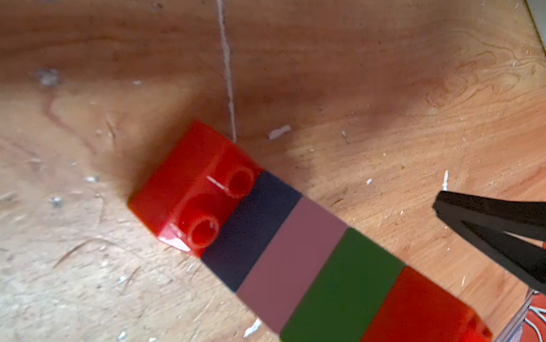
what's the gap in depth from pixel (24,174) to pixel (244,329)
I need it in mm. 68 mm
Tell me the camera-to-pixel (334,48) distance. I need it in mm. 157 mm
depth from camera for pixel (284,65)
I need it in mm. 146 mm
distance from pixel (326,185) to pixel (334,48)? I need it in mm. 55 mm
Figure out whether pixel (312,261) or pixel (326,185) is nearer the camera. pixel (312,261)
